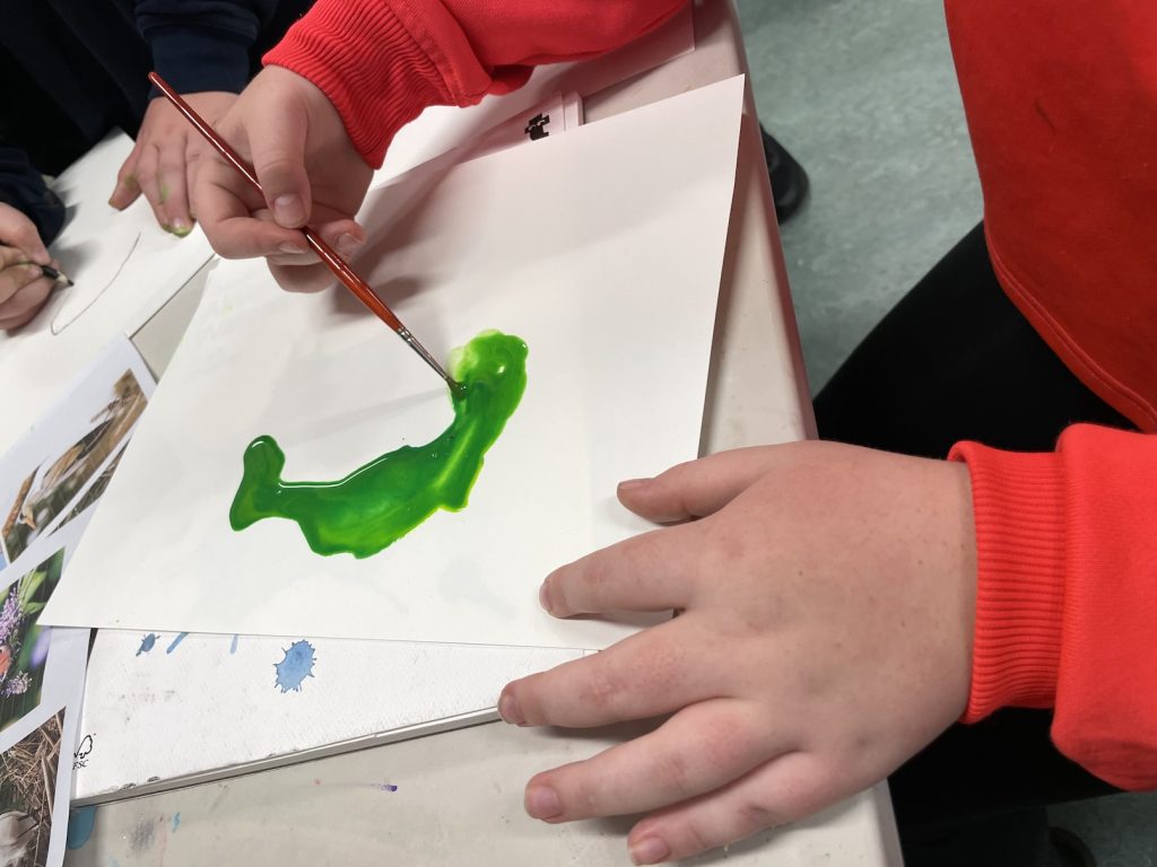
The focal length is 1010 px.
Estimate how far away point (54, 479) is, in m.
0.459
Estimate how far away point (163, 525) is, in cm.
40.8
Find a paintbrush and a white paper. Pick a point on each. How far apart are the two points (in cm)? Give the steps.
Paintbrush: pixel (310, 234), depth ≈ 44.3 cm
White paper: pixel (364, 394), depth ≈ 41.1 cm
Difference across the image ≈ 7.8 cm
Depth difference = 44.3 − 41.1 = 3.2 cm
Distance = √(difference across the image² + depth difference²) = √(7.8² + 3.2²) = 8.4 cm
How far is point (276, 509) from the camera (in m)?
0.393
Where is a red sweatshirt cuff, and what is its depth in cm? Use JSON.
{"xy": [1016, 577], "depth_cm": 29.0}
